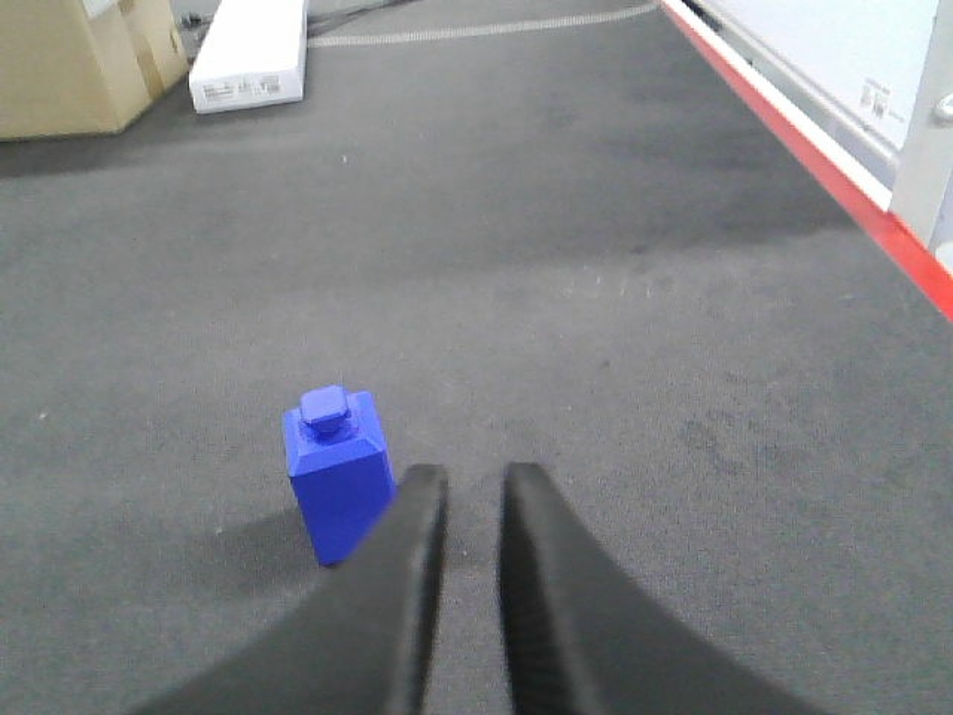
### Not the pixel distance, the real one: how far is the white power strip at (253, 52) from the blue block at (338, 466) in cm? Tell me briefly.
Somewhere around 82.1 cm.

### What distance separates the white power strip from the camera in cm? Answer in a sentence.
The depth is 99.4 cm.

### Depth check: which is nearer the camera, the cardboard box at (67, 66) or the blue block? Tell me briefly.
the blue block

